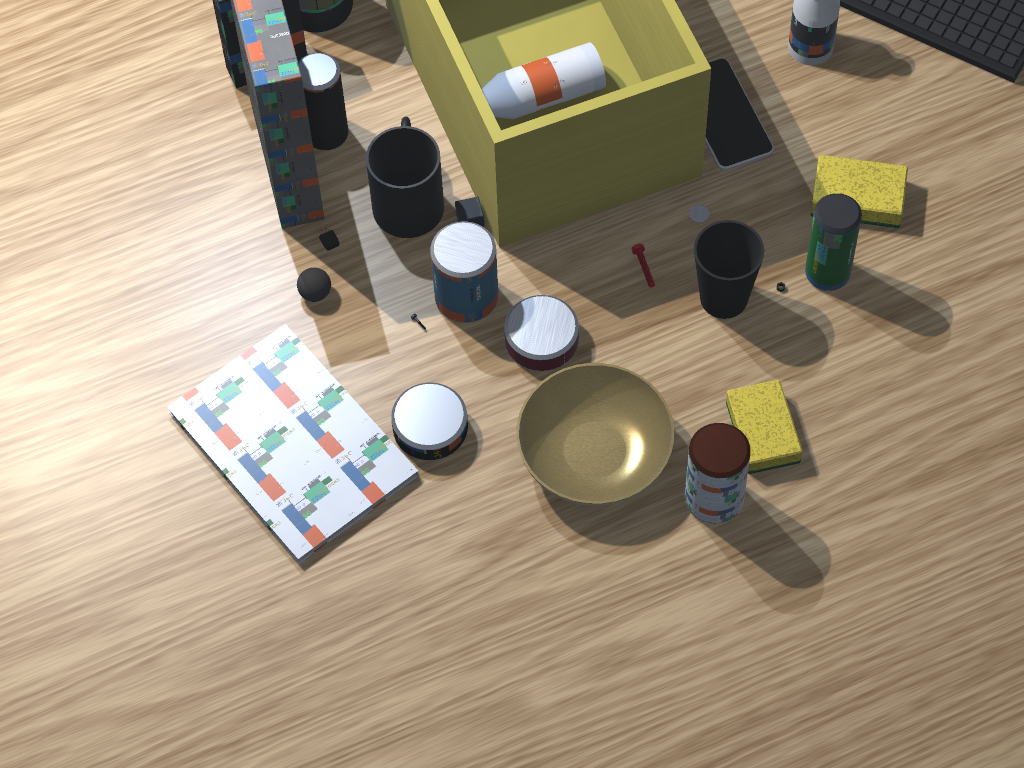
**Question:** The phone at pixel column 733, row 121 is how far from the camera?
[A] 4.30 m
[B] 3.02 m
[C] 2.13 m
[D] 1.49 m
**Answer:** B

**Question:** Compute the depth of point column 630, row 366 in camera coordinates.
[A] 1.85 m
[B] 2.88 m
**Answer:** B

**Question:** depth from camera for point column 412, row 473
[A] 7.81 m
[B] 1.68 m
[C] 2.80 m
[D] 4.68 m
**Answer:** C

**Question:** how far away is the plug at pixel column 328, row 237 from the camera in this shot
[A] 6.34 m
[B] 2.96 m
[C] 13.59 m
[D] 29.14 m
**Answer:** B

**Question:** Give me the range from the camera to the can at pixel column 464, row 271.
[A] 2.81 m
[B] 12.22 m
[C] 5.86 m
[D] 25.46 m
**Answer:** A

